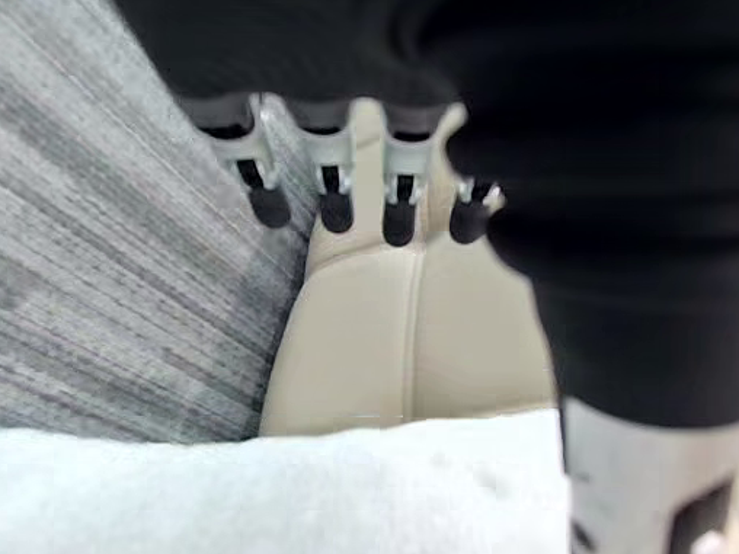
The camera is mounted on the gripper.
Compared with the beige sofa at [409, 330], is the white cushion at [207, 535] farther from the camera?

no

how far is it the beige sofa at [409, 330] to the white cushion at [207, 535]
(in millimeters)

~229 millimeters

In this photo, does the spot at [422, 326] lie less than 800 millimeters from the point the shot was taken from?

yes

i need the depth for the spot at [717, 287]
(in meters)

~0.045 meters

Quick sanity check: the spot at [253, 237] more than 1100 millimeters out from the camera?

no

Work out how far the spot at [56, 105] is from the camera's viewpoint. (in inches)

~15.0 inches

